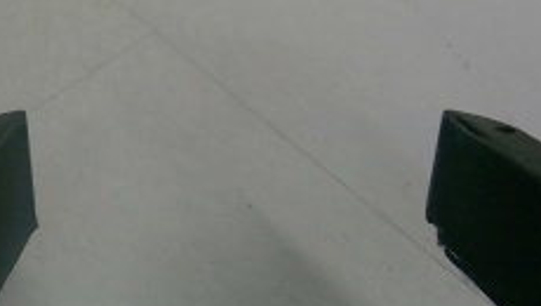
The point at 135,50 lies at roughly 16 cm from the camera.
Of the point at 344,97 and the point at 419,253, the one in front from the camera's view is the point at 419,253.
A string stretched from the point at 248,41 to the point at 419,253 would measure 8 cm.
